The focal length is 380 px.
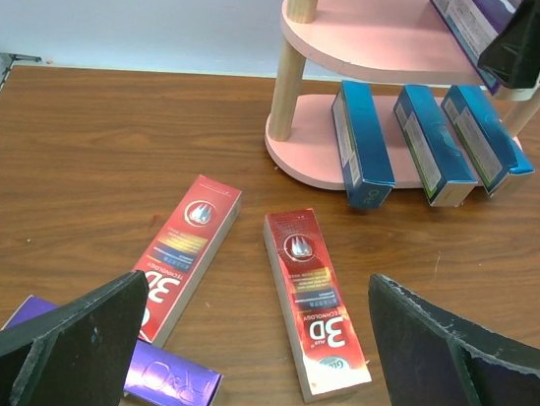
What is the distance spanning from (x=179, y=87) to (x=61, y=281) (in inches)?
13.74

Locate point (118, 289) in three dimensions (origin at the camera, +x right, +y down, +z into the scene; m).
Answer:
(-0.048, 0.028, 0.122)

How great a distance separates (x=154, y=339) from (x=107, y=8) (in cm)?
50.0

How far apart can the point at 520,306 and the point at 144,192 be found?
1.566 ft

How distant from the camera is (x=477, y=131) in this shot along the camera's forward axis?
529 mm

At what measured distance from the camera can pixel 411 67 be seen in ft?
1.204

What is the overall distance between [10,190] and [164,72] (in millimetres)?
297

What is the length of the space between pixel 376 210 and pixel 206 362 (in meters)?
0.286

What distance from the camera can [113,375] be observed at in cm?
11.6

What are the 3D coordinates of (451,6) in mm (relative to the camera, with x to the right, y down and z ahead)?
(195, -210, 411)

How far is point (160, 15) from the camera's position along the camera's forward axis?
59.8 cm

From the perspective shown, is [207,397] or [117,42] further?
[117,42]

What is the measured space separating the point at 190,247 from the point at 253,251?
81 millimetres

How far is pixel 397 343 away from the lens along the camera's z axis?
4.37 inches

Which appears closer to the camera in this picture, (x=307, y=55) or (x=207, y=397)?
(x=207, y=397)

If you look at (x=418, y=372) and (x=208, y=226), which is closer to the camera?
(x=418, y=372)

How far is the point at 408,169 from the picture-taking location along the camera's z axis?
0.522 meters

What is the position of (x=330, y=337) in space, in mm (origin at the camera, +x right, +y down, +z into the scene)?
(57, 126, 353)

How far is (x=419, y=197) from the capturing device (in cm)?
53.0

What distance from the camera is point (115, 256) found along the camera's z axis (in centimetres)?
42.3

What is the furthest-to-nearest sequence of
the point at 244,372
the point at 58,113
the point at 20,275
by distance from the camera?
the point at 58,113 → the point at 20,275 → the point at 244,372

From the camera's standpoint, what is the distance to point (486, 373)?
6.6 cm

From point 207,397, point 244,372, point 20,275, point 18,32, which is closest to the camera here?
point 207,397
